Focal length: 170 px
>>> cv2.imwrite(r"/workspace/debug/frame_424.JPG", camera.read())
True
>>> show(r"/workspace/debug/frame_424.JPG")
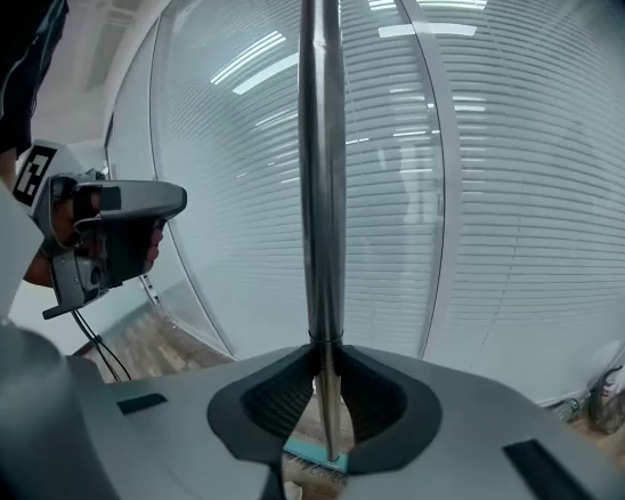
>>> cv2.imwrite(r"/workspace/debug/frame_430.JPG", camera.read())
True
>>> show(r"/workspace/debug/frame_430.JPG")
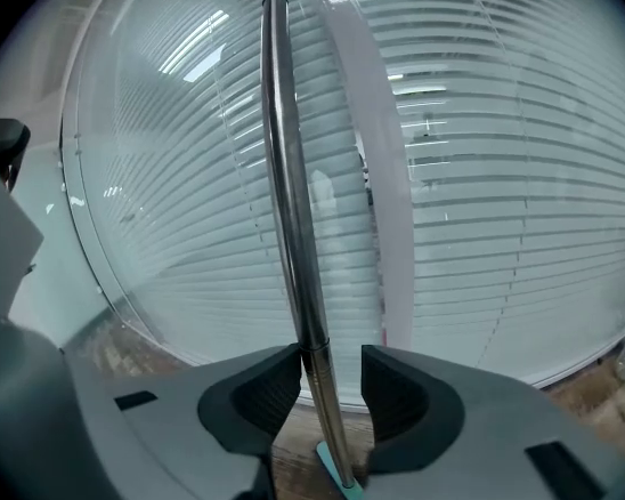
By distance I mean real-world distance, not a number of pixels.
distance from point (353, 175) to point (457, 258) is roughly 5.4 inches
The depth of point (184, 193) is 8.6 inches.
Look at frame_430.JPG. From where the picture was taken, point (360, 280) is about 7.3 inches away.
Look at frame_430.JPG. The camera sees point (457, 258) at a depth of 5.7 inches.
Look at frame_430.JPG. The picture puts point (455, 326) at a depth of 6.6 inches.
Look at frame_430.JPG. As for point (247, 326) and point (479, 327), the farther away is point (247, 326).
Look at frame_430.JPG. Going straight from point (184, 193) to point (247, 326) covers 9.5 inches.
